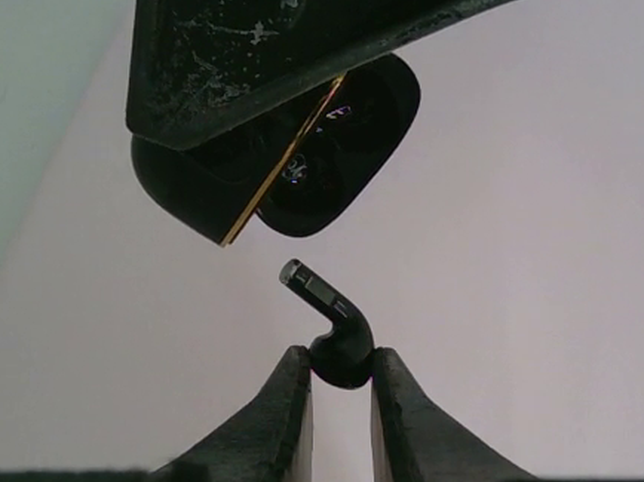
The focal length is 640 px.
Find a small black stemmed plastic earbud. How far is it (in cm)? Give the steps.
Location: (340, 350)
Endpoints: (314, 272), (354, 387)
Size in the image = sqrt((354 - 314)^2 + (387 - 272)^2) = 122 px
True size ≈ 2.7 cm
Depth = focal length * true size / size in the image = 640 * 2.7 / 122 = 14.2 cm
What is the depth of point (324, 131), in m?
0.147
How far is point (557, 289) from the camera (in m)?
0.747
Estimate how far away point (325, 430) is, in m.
0.740
